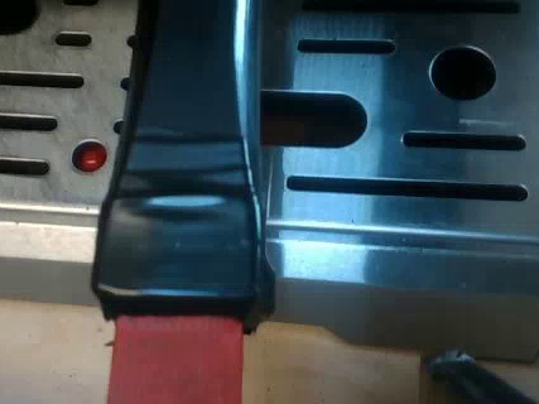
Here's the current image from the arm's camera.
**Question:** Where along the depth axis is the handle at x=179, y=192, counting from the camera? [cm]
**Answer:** About 11.7 centimeters

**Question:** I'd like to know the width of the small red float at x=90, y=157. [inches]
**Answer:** About 0.4 inches

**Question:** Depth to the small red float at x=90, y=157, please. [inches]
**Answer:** About 9.4 inches

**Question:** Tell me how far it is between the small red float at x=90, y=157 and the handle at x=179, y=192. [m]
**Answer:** About 0.128 meters

